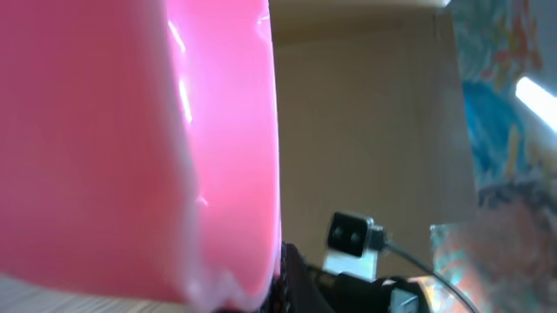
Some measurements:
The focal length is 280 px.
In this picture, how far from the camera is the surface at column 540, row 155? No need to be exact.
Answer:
It's 198 cm away.
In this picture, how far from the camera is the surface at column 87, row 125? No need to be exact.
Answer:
It's 8 cm away.
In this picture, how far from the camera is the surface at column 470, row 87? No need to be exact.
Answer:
It's 205 cm away.
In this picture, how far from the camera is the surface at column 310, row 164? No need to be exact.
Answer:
It's 90 cm away.
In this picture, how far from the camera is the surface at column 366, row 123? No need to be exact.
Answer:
It's 86 cm away.
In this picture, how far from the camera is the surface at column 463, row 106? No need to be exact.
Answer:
It's 81 cm away.
